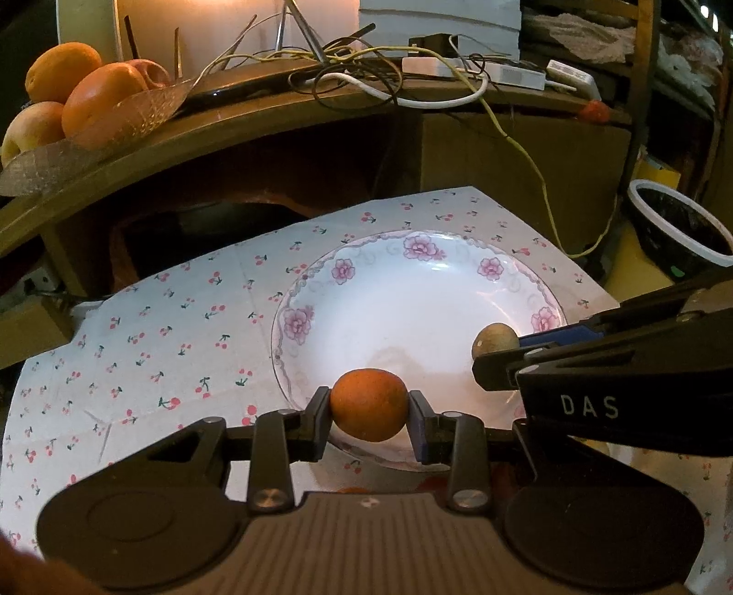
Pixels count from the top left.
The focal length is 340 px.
Give me the depth of the orange fruit @ <369, 405>. Use centimeters. 13.2
How much farther from the viewer is pixel <452, 133> than pixel <272, 112>? Use centimeters. 8.7
Would you say pixel <328, 190> or pixel <614, 191> is farther from the camera? pixel <614, 191>
I'm wondering how far pixel <272, 112> is from the orange fruit @ <369, 405>. Use centimeters. 24.8
Checking: how far is pixel <620, 119> from my camera right now? Use centimeters. 38.8
Not the pixel distance, the real one: how far is pixel <620, 119> from pixel <452, 133>? Use centimeters. 36.7
Give me the depth of pixel <135, 392>. Use centimeters. 20.6
Give the depth of pixel <513, 400> relative to the camera. Use centimeters. 18.2
